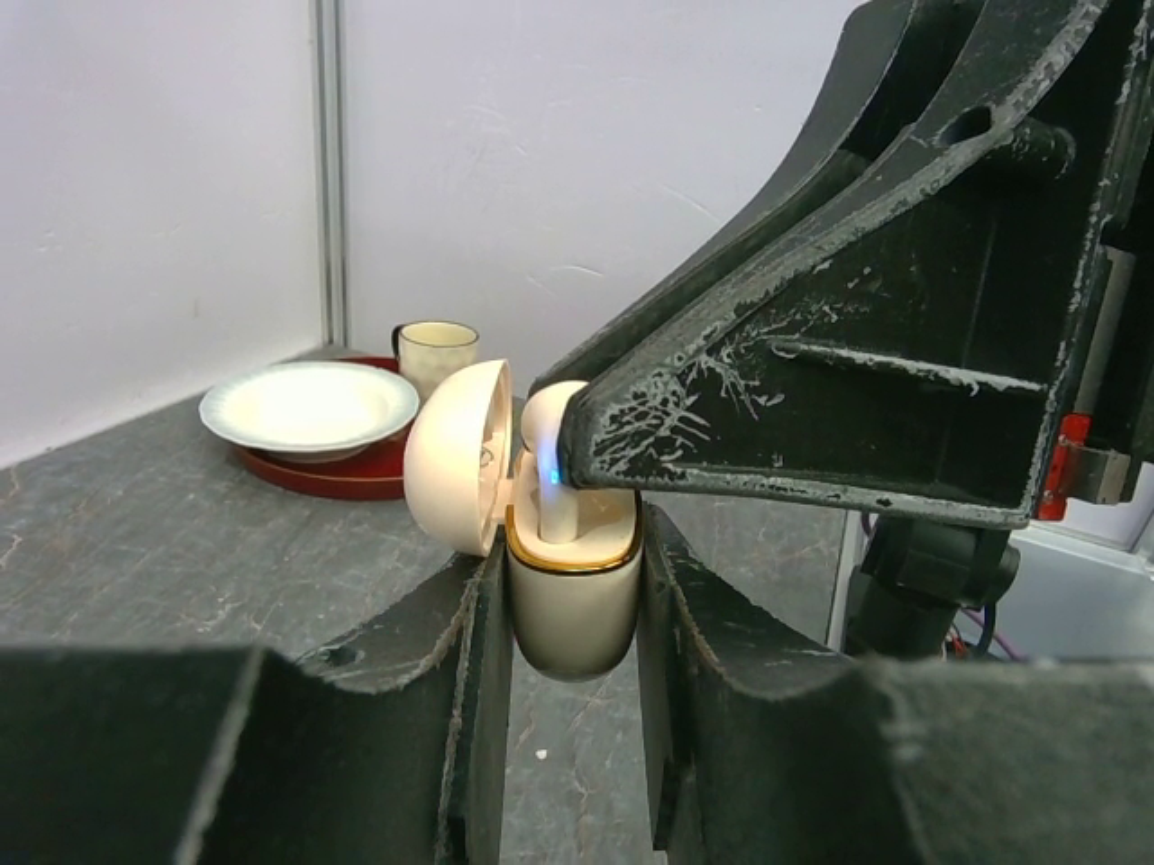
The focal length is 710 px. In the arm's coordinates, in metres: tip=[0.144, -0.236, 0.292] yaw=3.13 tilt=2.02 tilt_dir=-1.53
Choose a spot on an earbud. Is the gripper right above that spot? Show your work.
Earbud: at (559, 503)
Where the gripper would land: below the picture
Gap right in the picture ~ -0.005 m
Gap up in the picture ~ -0.033 m (measured in the arm's xy plane; from this camera angle, the point appears above the landing spot)
Picture right, in the arm's axes = (cos(yaw), sin(yaw)) = (cos(3.13), sin(3.13)) = (-1.000, 0.012)
Picture up, in the arm's axes = (-sin(yaw), cos(yaw)) = (-0.012, -1.000)
Move = gap right * picture right + gap up * picture up = -0.005 * (-1.000, 0.012) + (-0.033) * (-0.012, -1.000) = (0.005, 0.033) m
Target = tip + move = (0.144, -0.236) + (0.005, 0.033) = (0.149, -0.203) m
Distance to move = sqrt(0.005**2 + 0.033**2) = 0.033 m
Lined up (within 0.02 m)? 0.033 >= 0.02, so no
